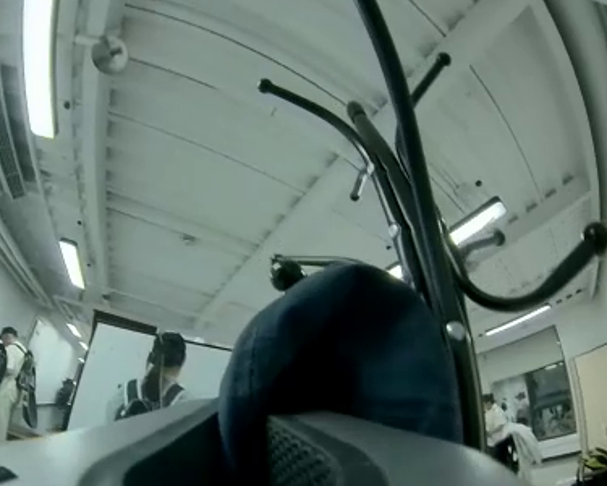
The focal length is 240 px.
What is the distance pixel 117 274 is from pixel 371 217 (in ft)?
11.684

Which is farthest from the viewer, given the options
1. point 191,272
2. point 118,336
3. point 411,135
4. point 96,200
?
point 191,272

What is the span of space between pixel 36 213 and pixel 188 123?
7.494 ft

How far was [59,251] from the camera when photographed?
234.4 cm

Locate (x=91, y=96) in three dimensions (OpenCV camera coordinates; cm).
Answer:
(-119.4, -96.2, 103.6)

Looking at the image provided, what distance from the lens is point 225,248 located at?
269.3cm

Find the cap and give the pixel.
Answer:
(339, 349)

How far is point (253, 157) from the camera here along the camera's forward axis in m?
1.856

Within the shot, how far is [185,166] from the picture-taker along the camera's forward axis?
5.994 ft

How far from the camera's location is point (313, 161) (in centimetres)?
193.2

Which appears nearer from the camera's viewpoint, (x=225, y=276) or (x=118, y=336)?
(x=118, y=336)

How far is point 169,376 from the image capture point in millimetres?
878

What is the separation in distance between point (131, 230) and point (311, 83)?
232.5 cm

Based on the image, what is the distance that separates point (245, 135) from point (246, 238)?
117.5cm

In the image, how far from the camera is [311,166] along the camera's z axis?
196.7 cm

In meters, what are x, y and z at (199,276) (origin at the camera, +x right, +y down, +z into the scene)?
(-1.412, 0.443, 3.135)

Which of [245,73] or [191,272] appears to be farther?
[191,272]

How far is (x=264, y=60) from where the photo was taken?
4.386ft
